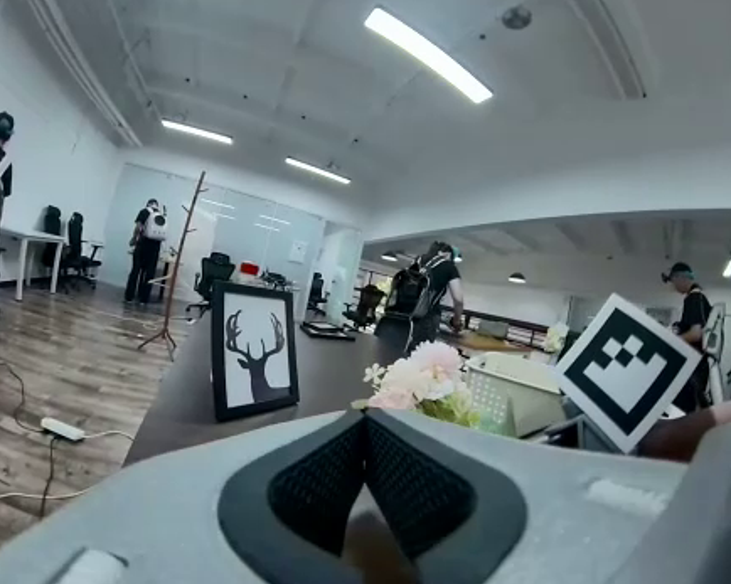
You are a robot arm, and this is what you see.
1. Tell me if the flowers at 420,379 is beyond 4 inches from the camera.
yes
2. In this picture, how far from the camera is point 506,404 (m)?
approx. 0.334 metres
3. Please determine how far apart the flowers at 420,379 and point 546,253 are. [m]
approx. 5.208 metres
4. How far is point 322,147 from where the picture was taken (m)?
approx. 4.457 metres
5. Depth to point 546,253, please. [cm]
approx. 413.7 centimetres
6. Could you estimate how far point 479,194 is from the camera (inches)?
approx. 124.7 inches
